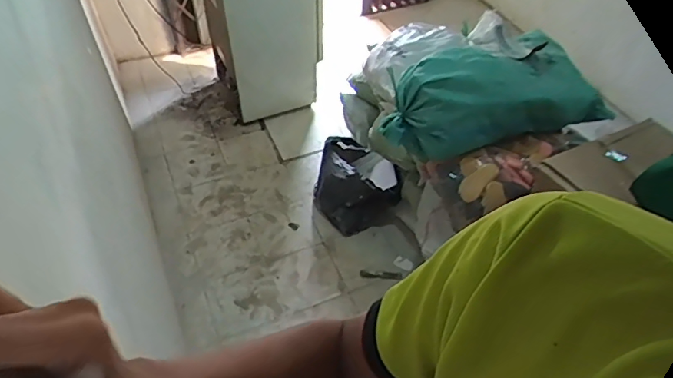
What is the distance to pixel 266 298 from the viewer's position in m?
2.17

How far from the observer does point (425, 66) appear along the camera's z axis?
1.52 metres

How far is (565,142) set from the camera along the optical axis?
1599 millimetres

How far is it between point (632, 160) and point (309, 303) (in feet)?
4.50

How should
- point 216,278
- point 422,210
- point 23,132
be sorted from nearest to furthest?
point 23,132 < point 422,210 < point 216,278

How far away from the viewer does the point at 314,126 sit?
2.83m

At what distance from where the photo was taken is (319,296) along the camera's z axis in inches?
87.61

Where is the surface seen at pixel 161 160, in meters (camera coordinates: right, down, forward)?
(-0.945, -0.152, 2.717)

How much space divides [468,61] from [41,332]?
148.2cm

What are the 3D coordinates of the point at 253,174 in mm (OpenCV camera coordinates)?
(-443, -76, 2673)

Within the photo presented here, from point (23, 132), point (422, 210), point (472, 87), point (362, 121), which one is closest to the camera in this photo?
point (23, 132)

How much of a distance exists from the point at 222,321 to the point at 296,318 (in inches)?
12.34

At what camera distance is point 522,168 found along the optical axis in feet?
5.21

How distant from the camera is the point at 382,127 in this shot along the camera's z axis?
1.62 metres

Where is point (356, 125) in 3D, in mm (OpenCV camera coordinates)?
(108, -350, 2779)

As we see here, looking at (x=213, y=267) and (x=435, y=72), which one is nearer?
(x=435, y=72)

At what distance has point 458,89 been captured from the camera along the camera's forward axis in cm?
151.6

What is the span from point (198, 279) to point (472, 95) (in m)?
1.43

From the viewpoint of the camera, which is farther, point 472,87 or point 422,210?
point 422,210

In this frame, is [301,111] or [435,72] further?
[301,111]

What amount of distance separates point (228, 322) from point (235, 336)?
6.7 cm

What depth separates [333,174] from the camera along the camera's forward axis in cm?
232.5

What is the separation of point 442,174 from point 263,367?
4.156 feet
